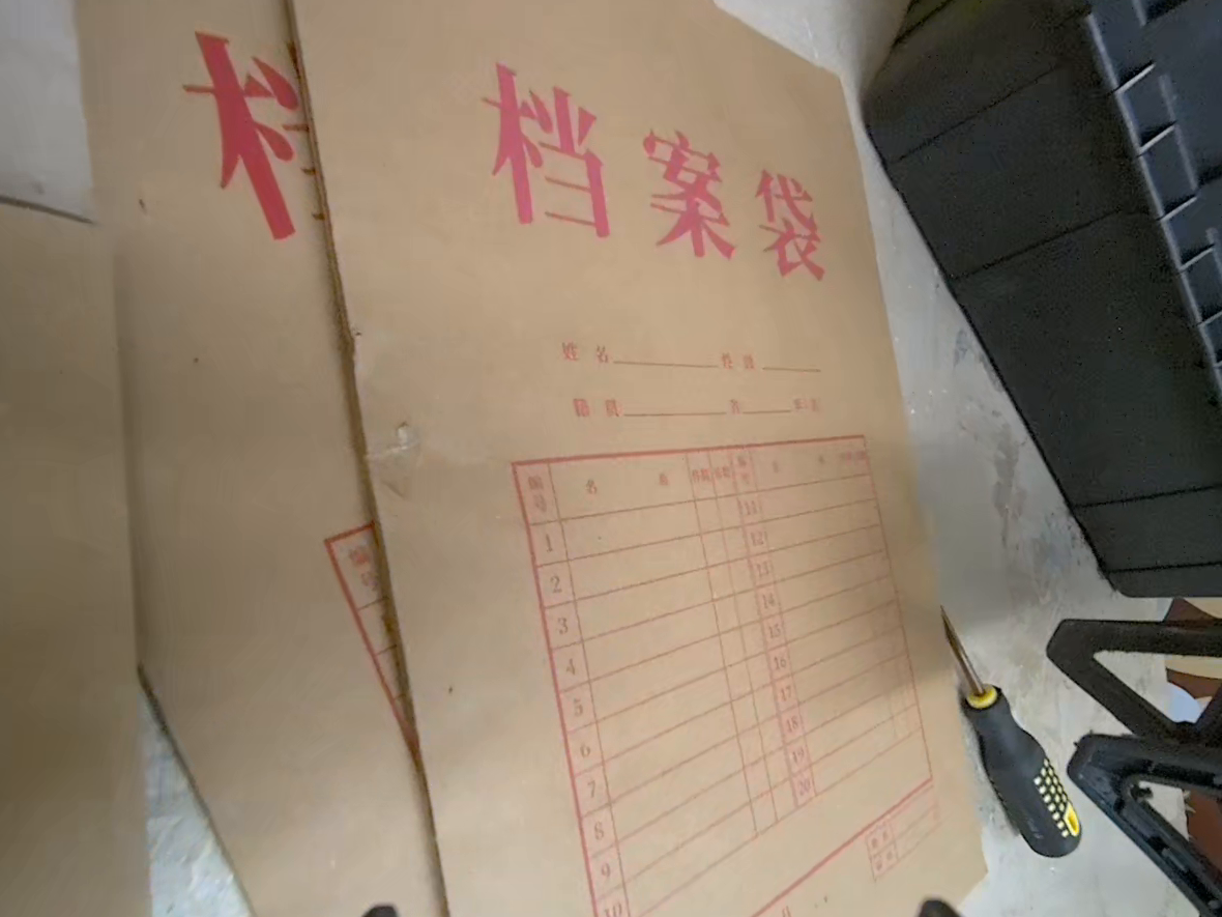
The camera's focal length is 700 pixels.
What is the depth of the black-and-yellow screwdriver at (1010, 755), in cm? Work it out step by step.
True size: about 12.3 cm
Edge pixels: (944, 635), (1065, 855)
Size in pixels = sqrt((1065 - 944)^2 + (855 - 635)^2) = 251 px
Depth = focal length * true size / size in pixels = 700 * 12.3 / 251 = 34.3 cm
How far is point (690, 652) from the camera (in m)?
0.220
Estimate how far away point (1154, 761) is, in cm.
19.1
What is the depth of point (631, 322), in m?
0.219
